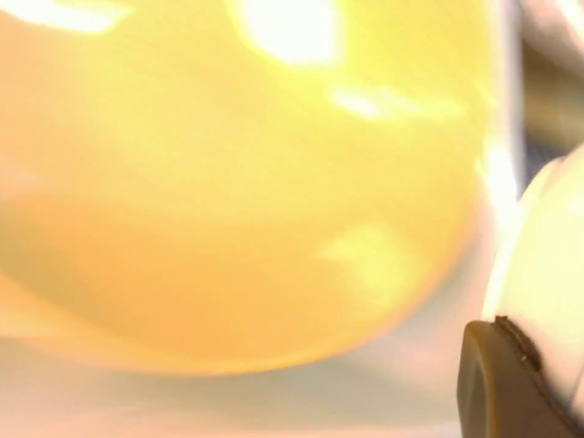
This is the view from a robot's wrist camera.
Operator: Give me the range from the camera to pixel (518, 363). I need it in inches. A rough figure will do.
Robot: 4 in
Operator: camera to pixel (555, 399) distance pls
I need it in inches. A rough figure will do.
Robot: 3 in
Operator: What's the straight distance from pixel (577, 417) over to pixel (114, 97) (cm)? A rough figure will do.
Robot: 23 cm
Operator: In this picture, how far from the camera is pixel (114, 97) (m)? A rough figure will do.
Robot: 0.25 m
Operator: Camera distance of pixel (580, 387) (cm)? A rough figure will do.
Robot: 9 cm
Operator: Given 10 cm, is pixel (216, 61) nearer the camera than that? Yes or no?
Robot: No
